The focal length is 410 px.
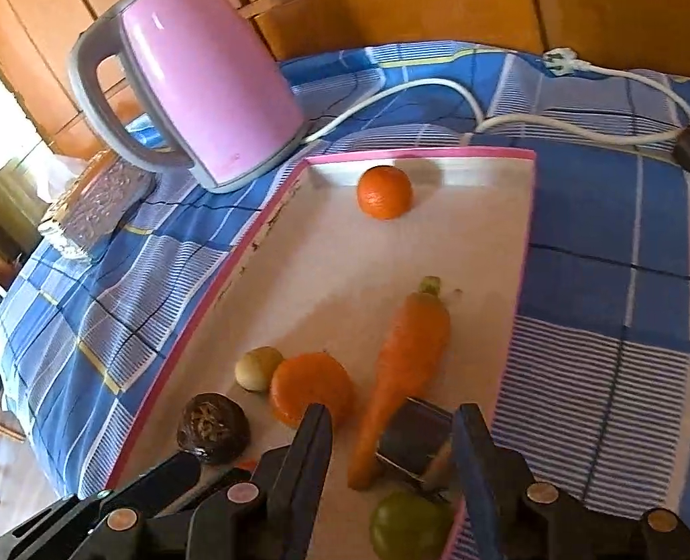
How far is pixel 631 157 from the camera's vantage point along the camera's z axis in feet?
0.76

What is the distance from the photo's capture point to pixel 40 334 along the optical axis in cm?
46.0

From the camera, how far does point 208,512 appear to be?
6.9 cm

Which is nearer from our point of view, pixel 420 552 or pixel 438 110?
pixel 420 552

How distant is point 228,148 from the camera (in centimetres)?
38.8

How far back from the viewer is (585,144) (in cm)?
25.5

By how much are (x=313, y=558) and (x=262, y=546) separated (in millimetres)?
122

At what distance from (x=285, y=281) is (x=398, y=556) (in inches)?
7.74

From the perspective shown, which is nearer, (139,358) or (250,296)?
(250,296)

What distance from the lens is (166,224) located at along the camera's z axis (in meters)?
0.45

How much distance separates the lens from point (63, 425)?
0.976ft

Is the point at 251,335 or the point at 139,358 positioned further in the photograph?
the point at 139,358

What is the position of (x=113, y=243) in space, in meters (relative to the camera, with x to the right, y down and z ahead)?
(-0.324, -0.054, 0.509)

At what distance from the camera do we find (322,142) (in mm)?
407

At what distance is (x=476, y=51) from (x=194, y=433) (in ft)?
1.42

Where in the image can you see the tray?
[518,235]

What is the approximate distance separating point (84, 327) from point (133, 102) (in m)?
0.62

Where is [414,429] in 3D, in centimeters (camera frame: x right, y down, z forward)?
(2.6, 5.7, 14.9)
